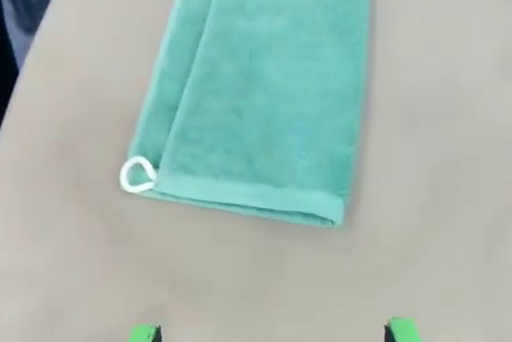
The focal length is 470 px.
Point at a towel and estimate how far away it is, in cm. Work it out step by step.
Position in the image: (255, 66)
Edges: (162, 44), (365, 79)
Size in pixels = √((365 − 162)² + (79 − 44)²) = 206 px
Actual size ≈ 19.3 cm
Distance = focal length × actual size ÷ size in pixels = 470 × 19.3 ÷ 206 = 44.0 cm
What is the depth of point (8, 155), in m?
0.377
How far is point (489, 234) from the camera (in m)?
0.393
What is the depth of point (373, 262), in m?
0.378
